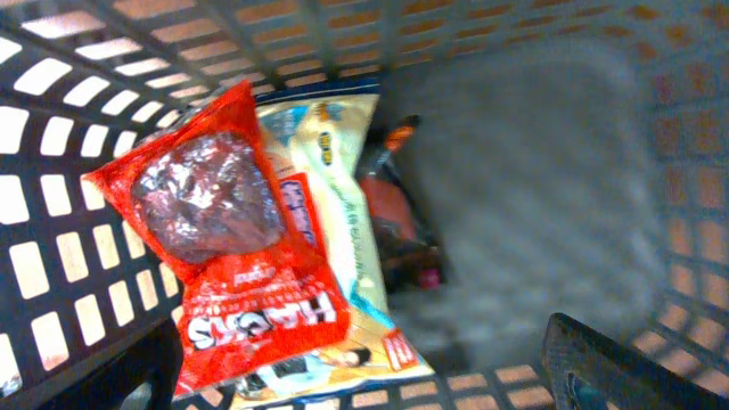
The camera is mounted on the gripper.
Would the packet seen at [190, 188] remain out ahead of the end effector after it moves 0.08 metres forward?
Yep
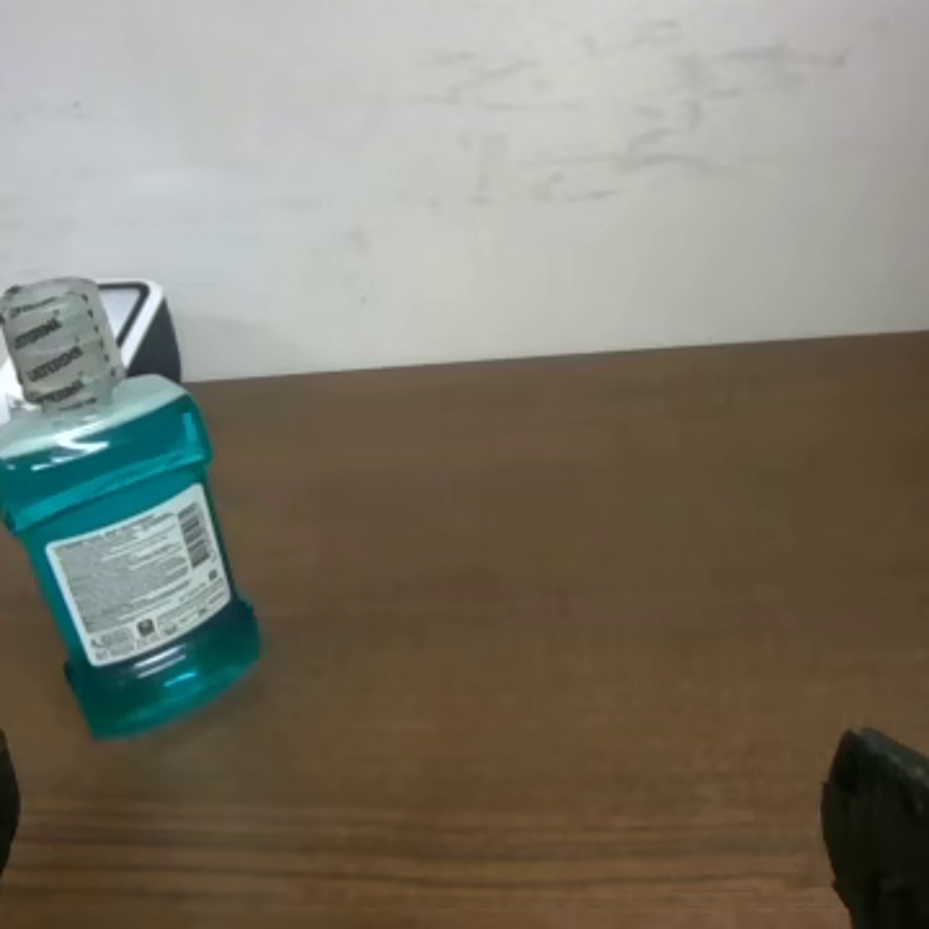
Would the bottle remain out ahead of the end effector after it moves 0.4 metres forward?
Nope
